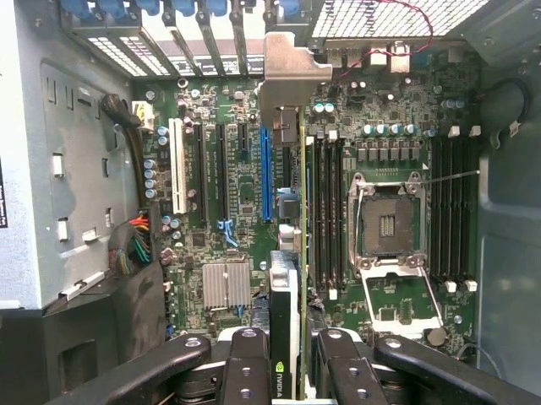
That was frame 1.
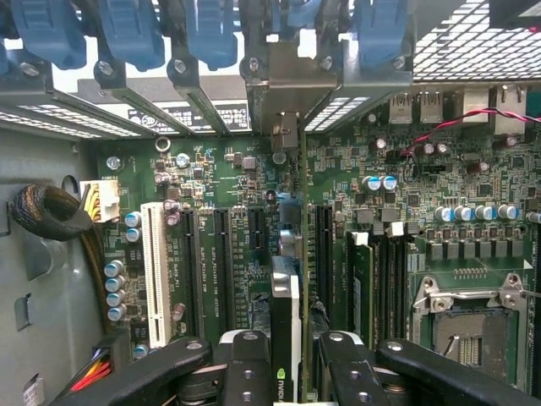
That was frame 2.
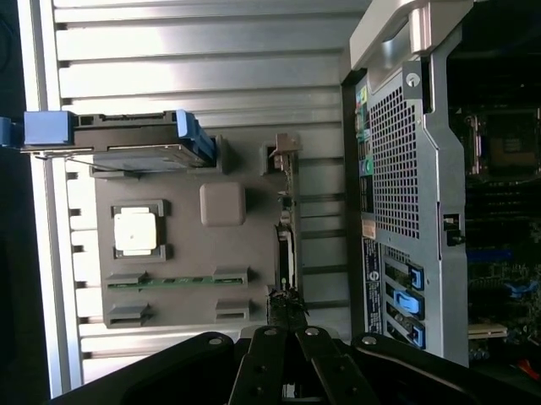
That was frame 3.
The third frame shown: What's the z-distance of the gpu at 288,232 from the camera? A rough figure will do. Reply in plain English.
It's roughly 287 mm from the lens.
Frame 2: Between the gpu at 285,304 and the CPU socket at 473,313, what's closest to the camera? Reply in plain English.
That would be the gpu.
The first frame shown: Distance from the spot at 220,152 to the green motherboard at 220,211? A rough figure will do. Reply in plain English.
About 56 mm.
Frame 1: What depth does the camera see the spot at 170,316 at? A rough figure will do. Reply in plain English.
About 325 mm from the camera.
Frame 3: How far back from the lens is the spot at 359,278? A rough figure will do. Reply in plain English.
Close to 356 mm.
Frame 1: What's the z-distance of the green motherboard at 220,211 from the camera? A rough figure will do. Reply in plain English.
Somewhere near 319 mm.
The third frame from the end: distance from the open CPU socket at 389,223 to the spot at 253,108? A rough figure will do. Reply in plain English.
Around 172 mm.
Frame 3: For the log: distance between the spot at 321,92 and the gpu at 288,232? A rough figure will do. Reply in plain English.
Estimated: 169 mm.
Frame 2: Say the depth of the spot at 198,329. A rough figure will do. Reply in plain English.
209 mm, roughly.
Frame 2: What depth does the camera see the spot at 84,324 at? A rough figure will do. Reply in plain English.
About 191 mm from the camera.
